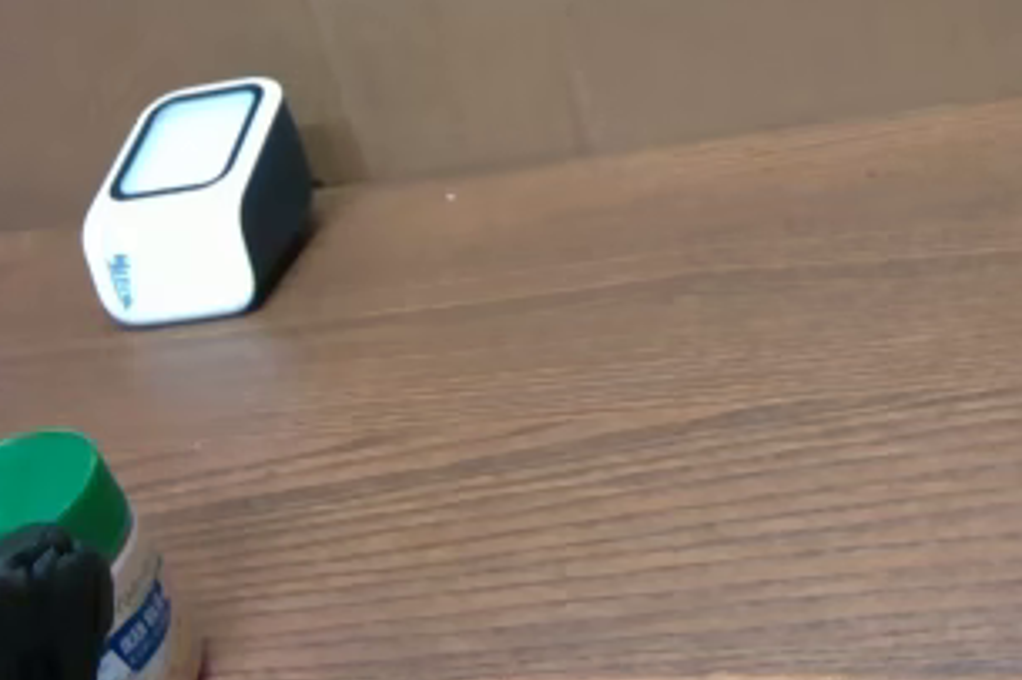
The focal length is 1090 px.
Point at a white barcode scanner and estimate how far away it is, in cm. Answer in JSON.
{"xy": [199, 219], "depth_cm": 54.3}
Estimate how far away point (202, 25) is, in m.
0.664
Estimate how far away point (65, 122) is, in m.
0.712
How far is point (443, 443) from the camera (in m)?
0.427
